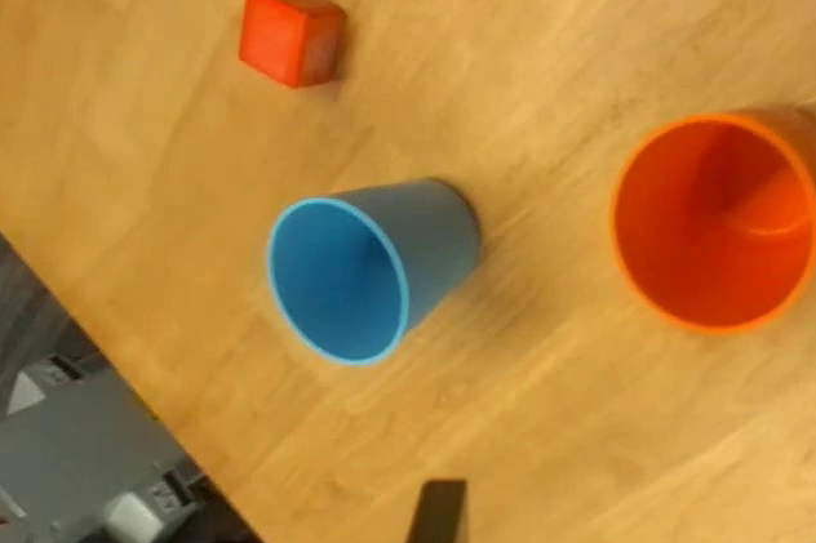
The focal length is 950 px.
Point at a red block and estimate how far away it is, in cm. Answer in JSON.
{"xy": [292, 18], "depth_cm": 43.7}
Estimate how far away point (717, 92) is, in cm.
39.4
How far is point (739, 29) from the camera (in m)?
0.379
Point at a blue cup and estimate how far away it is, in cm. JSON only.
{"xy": [337, 248], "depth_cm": 45.5}
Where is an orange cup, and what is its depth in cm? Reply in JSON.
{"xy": [727, 186], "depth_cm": 40.5}
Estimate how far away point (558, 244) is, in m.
0.458
